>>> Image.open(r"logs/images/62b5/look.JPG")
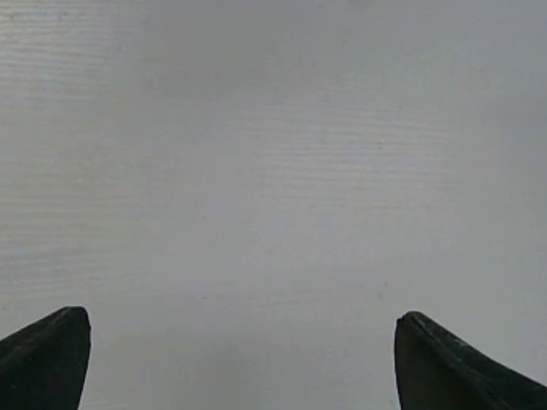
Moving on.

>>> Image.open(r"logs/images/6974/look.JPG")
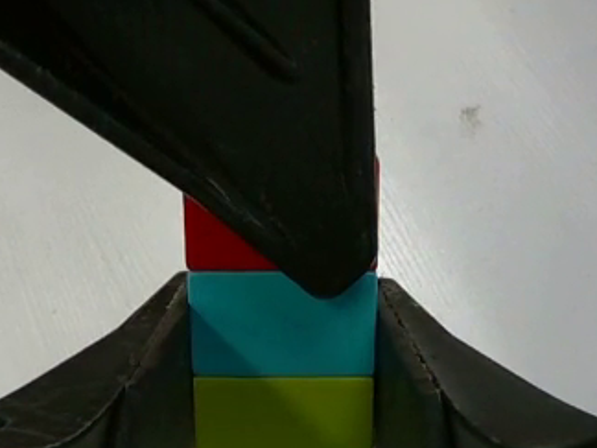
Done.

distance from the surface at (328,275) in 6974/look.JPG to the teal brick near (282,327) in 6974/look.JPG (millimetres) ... 14
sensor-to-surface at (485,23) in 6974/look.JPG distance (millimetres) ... 466
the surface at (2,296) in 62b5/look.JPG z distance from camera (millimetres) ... 301
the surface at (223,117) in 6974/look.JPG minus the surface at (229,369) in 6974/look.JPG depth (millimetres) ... -23
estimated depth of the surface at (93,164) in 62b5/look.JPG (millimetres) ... 311
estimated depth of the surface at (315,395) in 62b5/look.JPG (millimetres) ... 357
